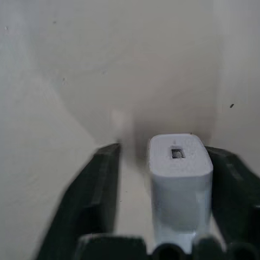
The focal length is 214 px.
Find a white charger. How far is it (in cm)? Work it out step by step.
Location: (179, 179)
Edges: (151, 194), (211, 192)
Size in the image = √((211 - 151)² + (194 - 192)²) = 60 px
Real size ≈ 2.3 cm
Distance from the camera = focal length · real size / size in the image = 214 · 2.3 / 60 = 8.2 cm
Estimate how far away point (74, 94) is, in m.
0.10
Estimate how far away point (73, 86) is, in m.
0.10
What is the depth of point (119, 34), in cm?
9.0
